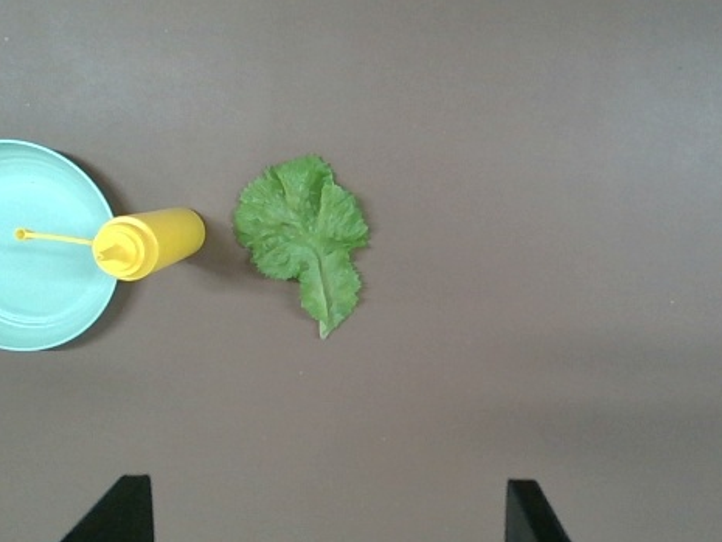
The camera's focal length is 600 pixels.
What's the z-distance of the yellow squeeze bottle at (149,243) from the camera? The camera is 0.44 m from the yellow squeeze bottle at (149,243).
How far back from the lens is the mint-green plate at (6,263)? I'd estimate 0.58 m.
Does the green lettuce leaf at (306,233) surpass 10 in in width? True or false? false
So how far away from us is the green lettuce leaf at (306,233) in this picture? The depth is 0.56 m.
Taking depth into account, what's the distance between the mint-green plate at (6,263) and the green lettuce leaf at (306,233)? That's roughly 0.30 m.
